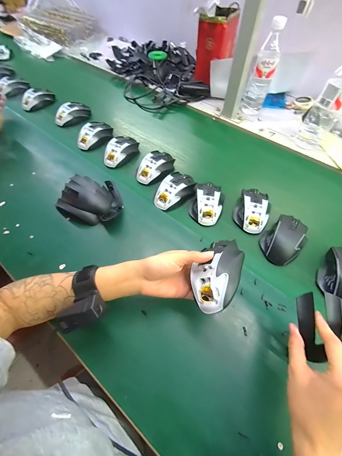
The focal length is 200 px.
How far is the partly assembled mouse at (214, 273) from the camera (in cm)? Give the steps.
Opposite edges: (221, 240), (208, 314)
Real size ≈ 10.7 cm
Apparent size = √((221 − 208)² + (314 − 240)²) = 75 px
Distance from the camera = focal length × real size / apparent size = 200 × 10.7 / 75 = 28.5 cm
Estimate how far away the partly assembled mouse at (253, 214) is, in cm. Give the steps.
Opposite edges: (252, 188), (252, 234)
Real size ≈ 10.2 cm
Apparent size = 234 − 188 = 46 px
Distance from the camera = focal length × real size / apparent size = 200 × 10.2 / 46 = 44.3 cm
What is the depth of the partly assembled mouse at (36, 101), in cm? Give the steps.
Opposite edges: (21, 100), (55, 100)
Real size ≈ 11.4 cm
Apparent size = 55 − 21 = 34 px
Distance from the camera = focal length × real size / apparent size = 200 × 11.4 / 34 = 67.1 cm
